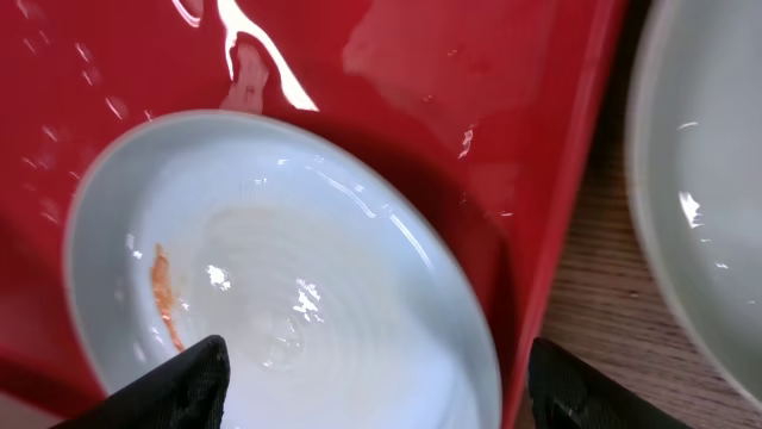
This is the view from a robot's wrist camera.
What distance lies between the plate at pixel (223, 201) and the tips of the gripper? Report lengths in meters. Answer in a sentence.
The gap between the jaw tips and the plate at pixel (223, 201) is about 0.093 m.
Does the hand's line of travel pass the red tray at pixel (448, 87) at a distance of 0.037 m or less? Yes or no?
No
Quick one: depth of the red tray at pixel (448, 87)? Report lengths in meters. Answer in a sentence.
The red tray at pixel (448, 87) appears at a camera distance of 0.116 m.
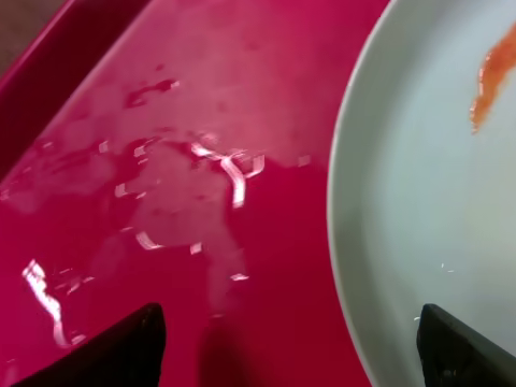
What distance lies between the plate at pixel (484, 219) and the tips of the gripper? Report lengths in meters. Answer in a sentence.
The gap between the jaw tips and the plate at pixel (484, 219) is about 0.067 m.
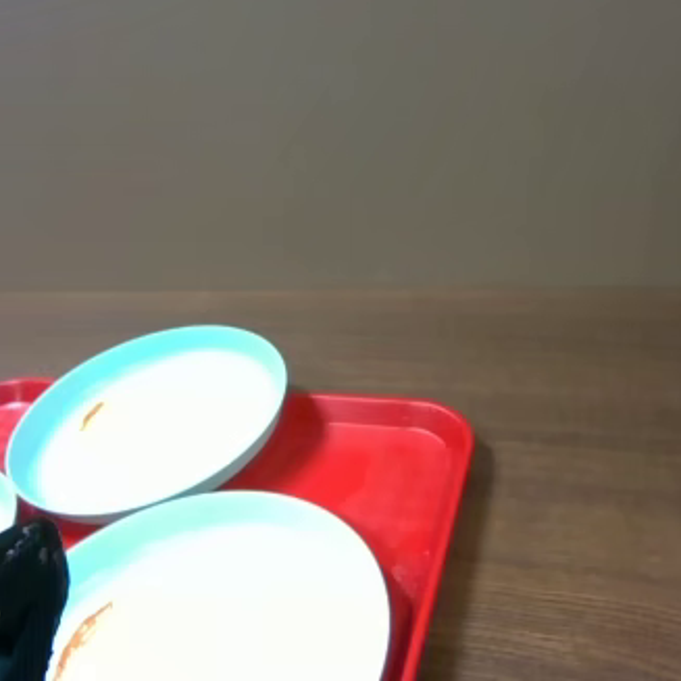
What distance lies between the red tray at pixel (365, 455) and the tips of the gripper? Report lengths in meters. Answer in a sentence.
The gap between the jaw tips and the red tray at pixel (365, 455) is about 0.322 m.
